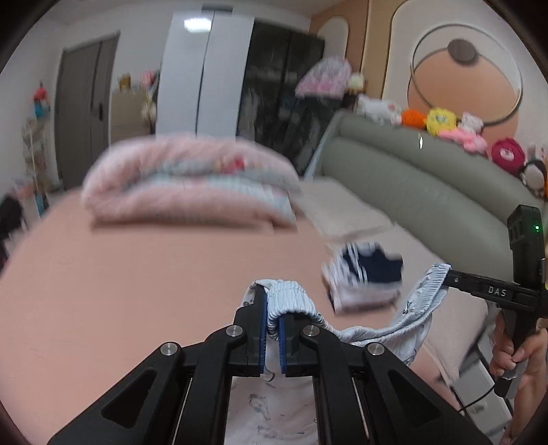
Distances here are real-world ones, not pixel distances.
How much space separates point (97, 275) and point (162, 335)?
0.321 metres

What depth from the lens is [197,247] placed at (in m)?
0.721

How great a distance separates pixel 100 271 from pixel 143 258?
164 mm

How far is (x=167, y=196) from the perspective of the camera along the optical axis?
70.8cm

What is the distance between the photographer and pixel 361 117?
4.106ft

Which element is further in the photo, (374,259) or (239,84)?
(239,84)

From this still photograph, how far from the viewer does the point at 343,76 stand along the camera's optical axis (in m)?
1.312

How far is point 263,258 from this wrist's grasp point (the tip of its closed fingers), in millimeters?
607

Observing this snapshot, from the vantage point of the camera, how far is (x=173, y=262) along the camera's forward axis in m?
0.636

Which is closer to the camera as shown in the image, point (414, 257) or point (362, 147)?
point (414, 257)

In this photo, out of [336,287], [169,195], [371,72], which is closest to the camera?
[336,287]

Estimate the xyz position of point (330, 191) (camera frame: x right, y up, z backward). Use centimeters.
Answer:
(37.4, 26.7, -128.4)

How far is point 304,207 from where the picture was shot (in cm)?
111.0

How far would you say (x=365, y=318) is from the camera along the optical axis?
1.828 ft

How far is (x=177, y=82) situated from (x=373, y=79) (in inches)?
60.78

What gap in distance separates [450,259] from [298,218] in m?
0.794

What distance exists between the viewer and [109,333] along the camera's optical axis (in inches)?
14.37

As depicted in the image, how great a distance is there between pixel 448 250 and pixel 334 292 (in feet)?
2.229

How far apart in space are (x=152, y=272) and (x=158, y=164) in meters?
0.399

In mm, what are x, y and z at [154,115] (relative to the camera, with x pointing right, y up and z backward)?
(-1018, 1034, -1444)

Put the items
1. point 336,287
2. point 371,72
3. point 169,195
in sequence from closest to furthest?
point 336,287 → point 169,195 → point 371,72

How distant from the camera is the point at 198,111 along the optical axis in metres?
1.529

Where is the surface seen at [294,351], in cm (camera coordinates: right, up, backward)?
(1.0, -4.9, -7.8)

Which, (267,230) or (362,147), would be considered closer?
(267,230)

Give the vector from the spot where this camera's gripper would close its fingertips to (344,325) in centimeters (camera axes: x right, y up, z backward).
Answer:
(20.7, -22.2, -40.1)

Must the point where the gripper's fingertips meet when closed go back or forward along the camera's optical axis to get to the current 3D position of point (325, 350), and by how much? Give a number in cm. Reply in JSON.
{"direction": "back", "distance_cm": 5.9}

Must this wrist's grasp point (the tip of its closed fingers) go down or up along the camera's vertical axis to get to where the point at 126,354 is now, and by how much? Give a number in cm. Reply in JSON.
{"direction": "down", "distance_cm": 23.9}
